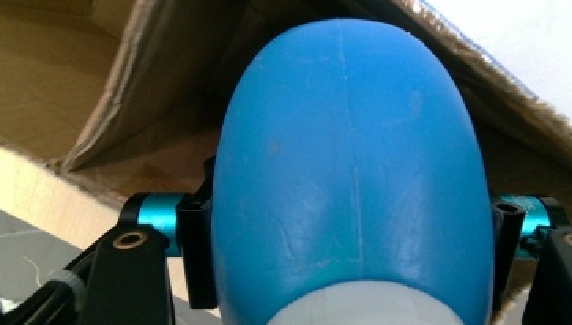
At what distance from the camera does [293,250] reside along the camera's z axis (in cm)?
6.4

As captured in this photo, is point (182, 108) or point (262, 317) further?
point (182, 108)

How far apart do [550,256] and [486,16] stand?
0.220 metres

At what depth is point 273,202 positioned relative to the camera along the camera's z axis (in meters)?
0.068

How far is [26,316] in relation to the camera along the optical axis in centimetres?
6.5

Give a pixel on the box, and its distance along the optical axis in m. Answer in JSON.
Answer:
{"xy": [112, 81], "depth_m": 0.096}

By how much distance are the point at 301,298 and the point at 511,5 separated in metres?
0.261

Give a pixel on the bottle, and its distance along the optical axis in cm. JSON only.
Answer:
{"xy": [349, 175], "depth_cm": 6.7}

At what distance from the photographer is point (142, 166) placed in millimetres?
129

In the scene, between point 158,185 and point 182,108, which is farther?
point 182,108

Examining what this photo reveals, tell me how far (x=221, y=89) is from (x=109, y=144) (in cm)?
14.8

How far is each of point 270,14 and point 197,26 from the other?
0.108 metres

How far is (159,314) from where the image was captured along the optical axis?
0.055 meters

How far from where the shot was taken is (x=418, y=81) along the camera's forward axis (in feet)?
0.245

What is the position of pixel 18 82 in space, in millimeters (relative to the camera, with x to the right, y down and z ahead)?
(-102, -30, 136)

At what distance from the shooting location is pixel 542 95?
0.244m

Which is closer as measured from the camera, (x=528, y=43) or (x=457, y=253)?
(x=457, y=253)

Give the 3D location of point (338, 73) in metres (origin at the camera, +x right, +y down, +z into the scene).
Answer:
(0.011, -0.019, 0.075)

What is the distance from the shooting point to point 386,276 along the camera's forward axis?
2.38 inches
